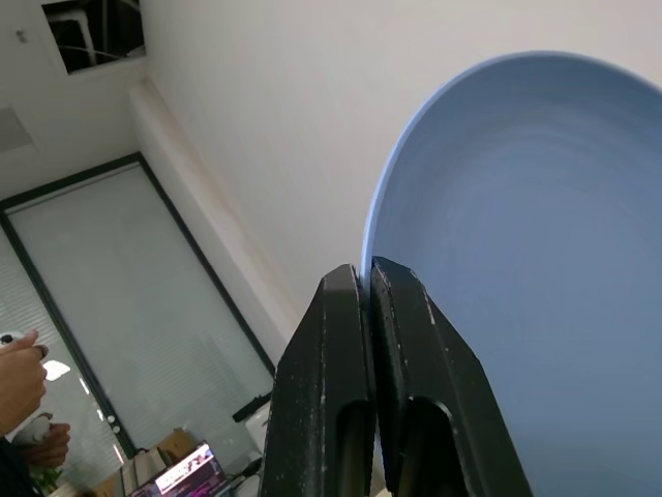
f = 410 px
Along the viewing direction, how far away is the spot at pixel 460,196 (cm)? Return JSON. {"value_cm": 13.2}
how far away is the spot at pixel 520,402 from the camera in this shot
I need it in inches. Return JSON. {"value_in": 4.9}
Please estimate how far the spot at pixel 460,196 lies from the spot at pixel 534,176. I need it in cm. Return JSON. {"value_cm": 3.3}
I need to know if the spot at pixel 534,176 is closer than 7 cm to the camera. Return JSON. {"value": false}
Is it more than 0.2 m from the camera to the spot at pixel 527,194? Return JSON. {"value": false}
